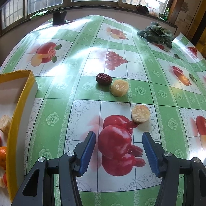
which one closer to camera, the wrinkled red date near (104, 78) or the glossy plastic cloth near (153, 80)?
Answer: The wrinkled red date
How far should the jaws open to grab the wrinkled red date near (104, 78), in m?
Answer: 0.03 meters
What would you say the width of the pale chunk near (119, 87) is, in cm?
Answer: 3 centimeters
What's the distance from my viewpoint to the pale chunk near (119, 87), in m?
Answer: 0.16 meters
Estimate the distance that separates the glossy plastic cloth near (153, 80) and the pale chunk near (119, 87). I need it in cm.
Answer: 10 centimeters
